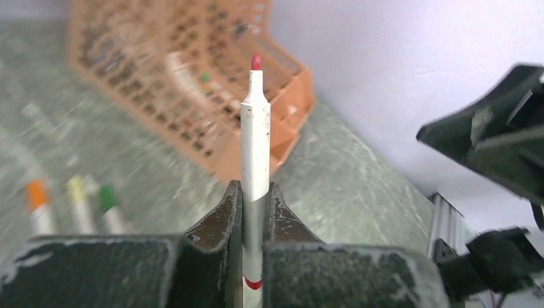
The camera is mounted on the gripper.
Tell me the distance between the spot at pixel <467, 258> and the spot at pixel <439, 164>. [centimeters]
30.9 centimeters
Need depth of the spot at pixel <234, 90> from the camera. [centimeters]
40.7 centimeters
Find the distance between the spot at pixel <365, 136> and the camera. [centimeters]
79.0 centimeters
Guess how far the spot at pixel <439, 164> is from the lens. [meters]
0.714 meters
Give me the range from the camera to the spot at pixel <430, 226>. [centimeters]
61.3 centimeters
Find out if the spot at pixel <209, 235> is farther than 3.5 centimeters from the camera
yes
